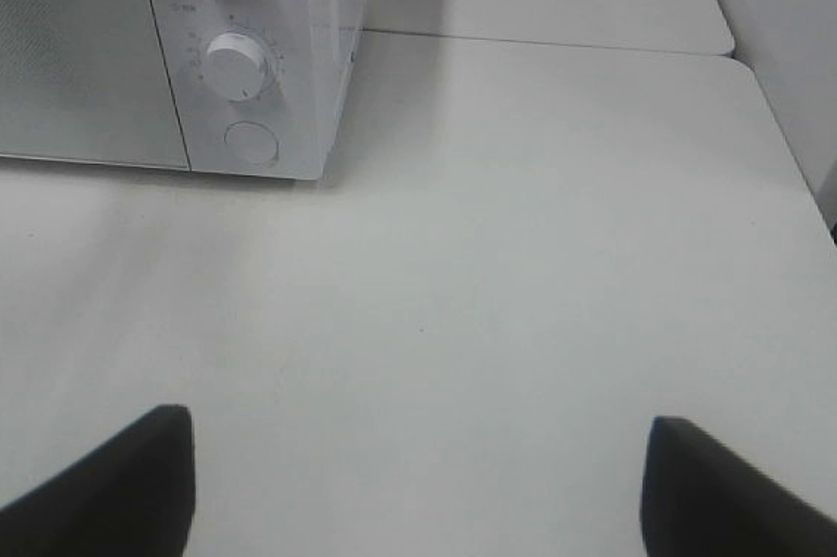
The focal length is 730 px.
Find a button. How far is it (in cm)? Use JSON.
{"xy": [249, 140], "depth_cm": 49.6}
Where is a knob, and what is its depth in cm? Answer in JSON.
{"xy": [235, 67], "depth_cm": 44.0}
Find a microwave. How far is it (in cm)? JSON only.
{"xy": [75, 78], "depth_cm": 47.0}
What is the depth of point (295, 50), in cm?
44.7
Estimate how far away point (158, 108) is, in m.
0.481
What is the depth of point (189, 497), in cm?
11.7
